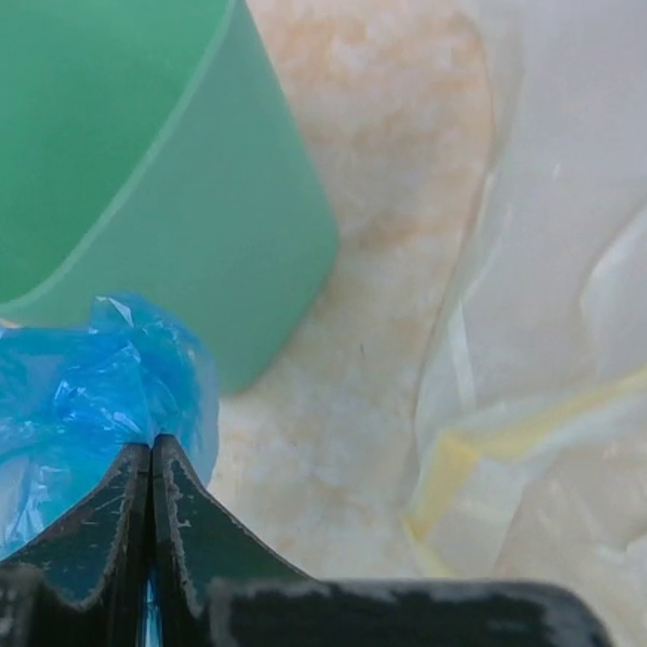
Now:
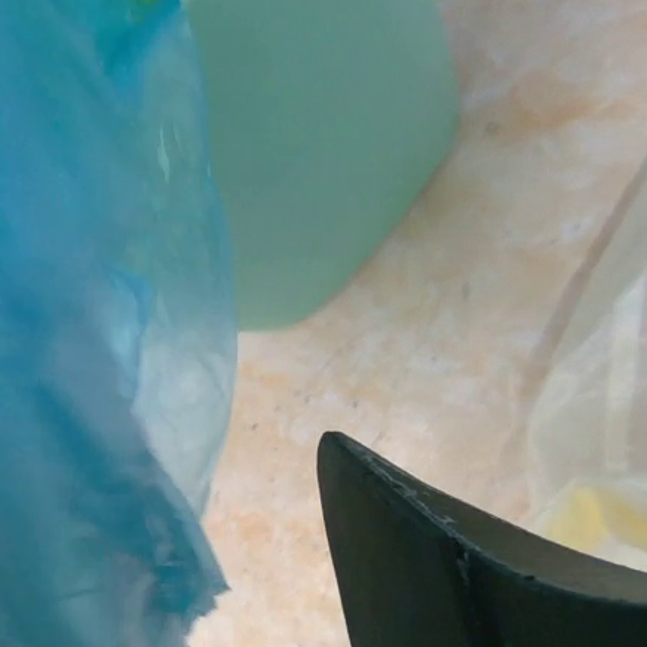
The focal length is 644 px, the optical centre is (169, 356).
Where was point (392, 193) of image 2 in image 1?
[301, 282]
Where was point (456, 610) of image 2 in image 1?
on the gripper
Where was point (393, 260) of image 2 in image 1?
[310, 336]
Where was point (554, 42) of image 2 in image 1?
[392, 192]
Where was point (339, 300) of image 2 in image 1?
[274, 369]
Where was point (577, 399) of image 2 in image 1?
[441, 399]
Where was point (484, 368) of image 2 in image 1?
[383, 402]
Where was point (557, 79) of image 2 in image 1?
[397, 212]
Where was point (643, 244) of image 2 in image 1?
[458, 291]
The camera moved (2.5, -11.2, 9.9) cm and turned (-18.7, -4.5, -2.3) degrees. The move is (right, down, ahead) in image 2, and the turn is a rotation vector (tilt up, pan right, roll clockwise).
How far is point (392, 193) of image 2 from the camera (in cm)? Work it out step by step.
Same point in image 1: (301, 282)
Lens distortion: small
With the camera's turn undone = (301, 282) rotated by (18.7, 4.5, 2.3) degrees = (379, 55)
Parallax in y = 55 − 193 = -138 px
Pixels from centre = 55 − 356 = -301 px
Depth = (focal length × move down − pixels from centre × move ahead) / parallax = (644 × (-11.2) − (-301) × 9.9) / (-138) = (-7212.8 − (-2979.9)) / (-138) = -4232.9 / (-138) = 30.7 cm
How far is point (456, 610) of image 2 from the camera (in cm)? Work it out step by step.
Same point in image 1: it moves with the camera, so can't triangulate
Depth ≈ 8.1 cm
